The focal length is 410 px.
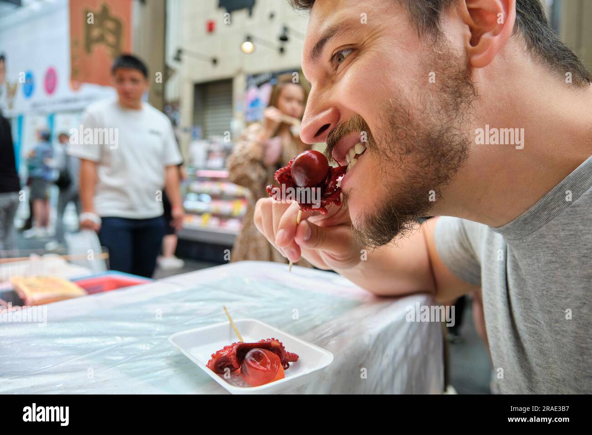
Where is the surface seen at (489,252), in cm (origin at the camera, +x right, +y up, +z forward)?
(72, -13, 152)

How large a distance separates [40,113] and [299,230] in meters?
11.5

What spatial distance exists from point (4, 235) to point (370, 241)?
4307 millimetres

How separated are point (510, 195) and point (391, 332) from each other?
1.99ft

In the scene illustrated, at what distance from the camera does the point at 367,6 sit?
1.10 m

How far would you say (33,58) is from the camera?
10.2 meters

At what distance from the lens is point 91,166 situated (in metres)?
3.63

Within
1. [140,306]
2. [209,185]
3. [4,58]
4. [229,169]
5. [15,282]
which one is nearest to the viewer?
[140,306]

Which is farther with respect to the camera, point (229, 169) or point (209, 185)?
point (209, 185)

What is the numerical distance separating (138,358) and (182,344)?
116mm

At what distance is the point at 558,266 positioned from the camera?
118 centimetres

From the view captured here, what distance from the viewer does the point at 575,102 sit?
1.18 metres

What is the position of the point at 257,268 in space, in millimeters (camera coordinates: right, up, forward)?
(-203, -265, 2119)

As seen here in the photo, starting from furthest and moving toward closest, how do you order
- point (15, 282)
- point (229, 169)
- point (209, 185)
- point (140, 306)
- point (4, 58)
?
point (209, 185)
point (4, 58)
point (229, 169)
point (15, 282)
point (140, 306)

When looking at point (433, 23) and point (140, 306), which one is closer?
point (433, 23)

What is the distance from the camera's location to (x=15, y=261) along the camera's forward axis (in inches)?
83.8

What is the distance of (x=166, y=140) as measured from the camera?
13.6ft

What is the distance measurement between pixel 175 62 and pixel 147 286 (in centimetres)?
1049

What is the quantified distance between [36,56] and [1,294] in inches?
422

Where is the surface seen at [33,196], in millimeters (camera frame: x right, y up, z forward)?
(-6595, 531, 10172)

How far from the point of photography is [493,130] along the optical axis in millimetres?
1156

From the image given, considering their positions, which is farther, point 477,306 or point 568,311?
point 477,306
